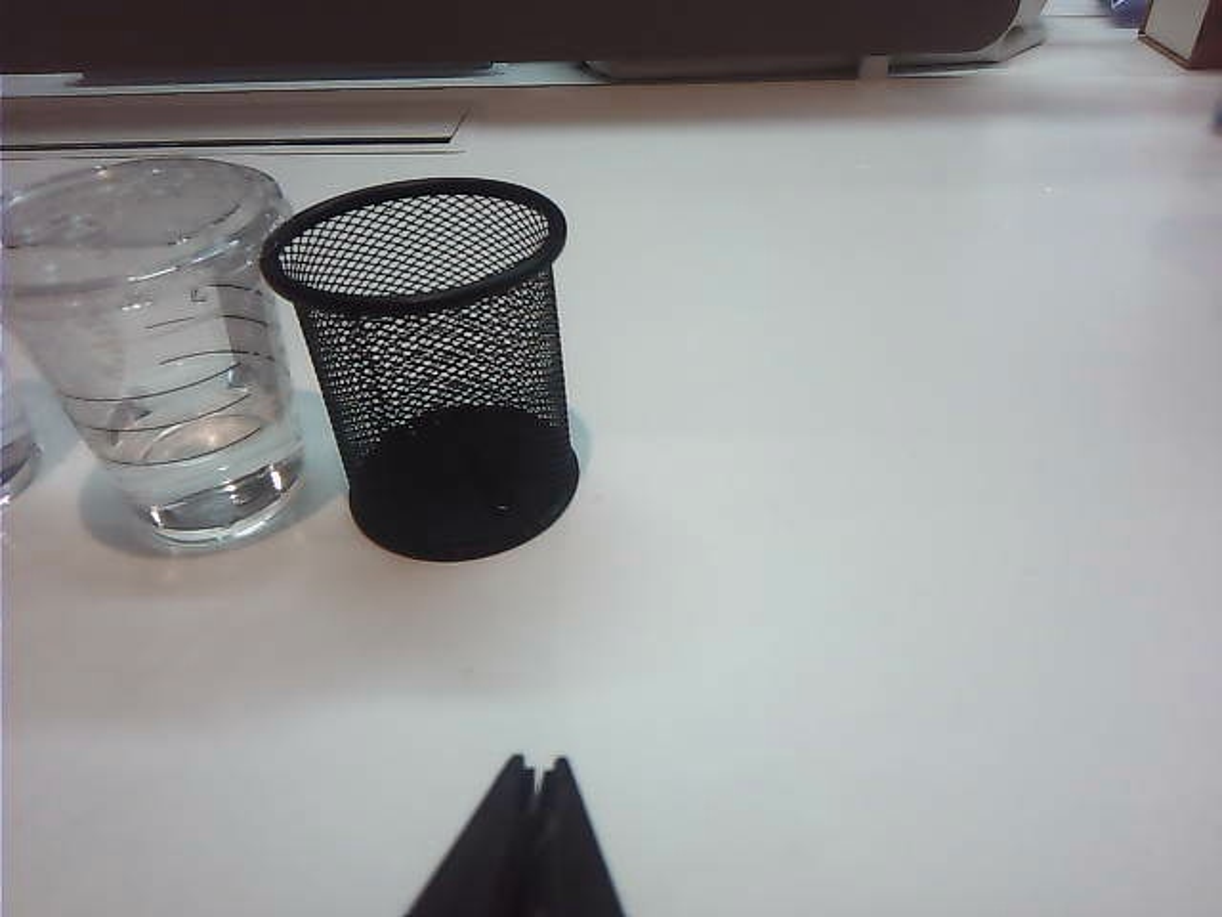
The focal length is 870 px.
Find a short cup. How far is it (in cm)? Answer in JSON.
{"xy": [161, 344], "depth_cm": 24.5}
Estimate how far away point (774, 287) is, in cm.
43.5
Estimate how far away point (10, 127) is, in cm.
68.6
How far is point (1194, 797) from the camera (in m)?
0.216
